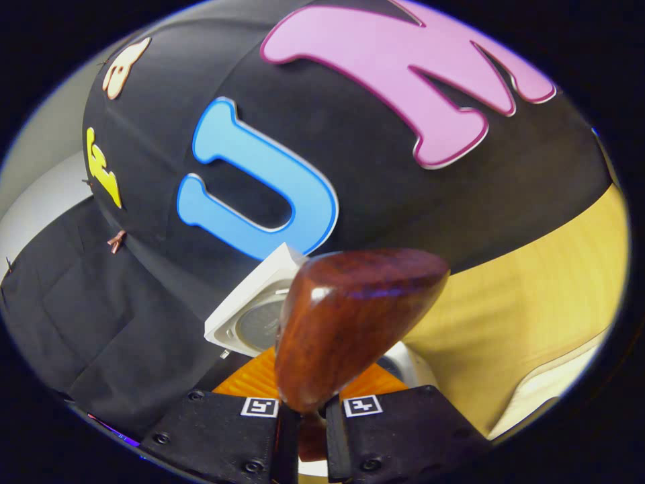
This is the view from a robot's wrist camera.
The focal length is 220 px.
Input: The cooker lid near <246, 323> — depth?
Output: It's 27.8 centimetres away.
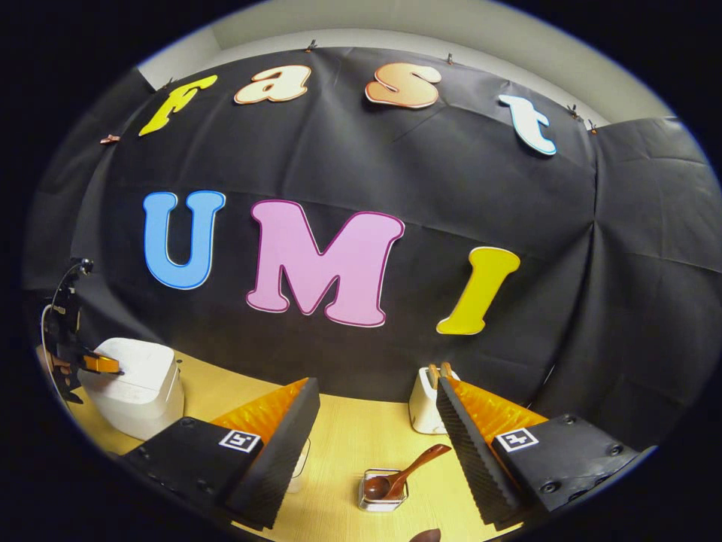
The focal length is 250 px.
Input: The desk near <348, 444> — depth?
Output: It's 45.8 centimetres away.
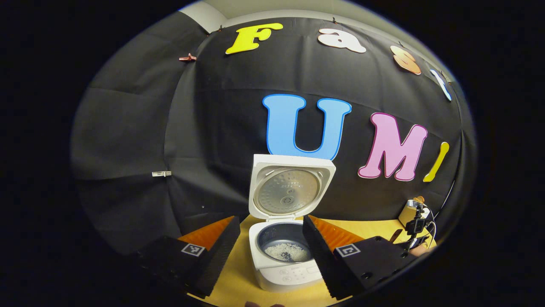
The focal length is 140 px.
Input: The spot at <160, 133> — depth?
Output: It's 47.3 centimetres away.
